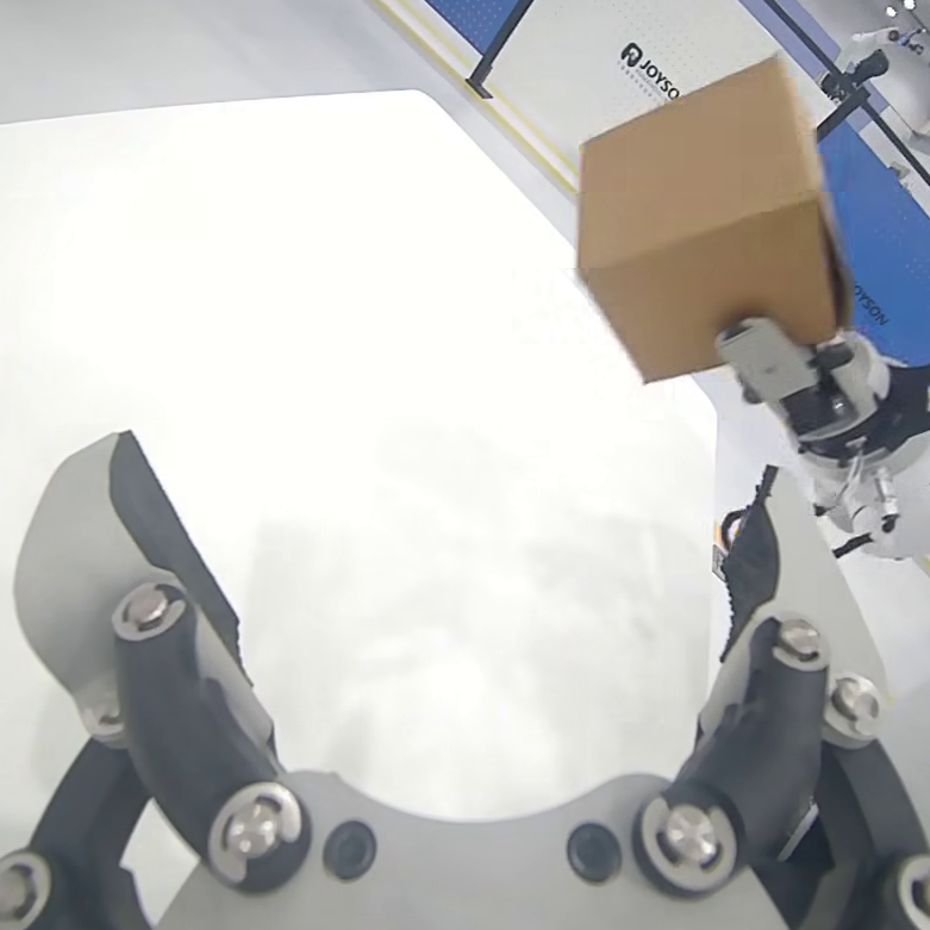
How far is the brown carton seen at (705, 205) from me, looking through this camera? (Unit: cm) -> 19 centimetres.
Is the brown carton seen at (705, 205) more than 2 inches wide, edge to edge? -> yes
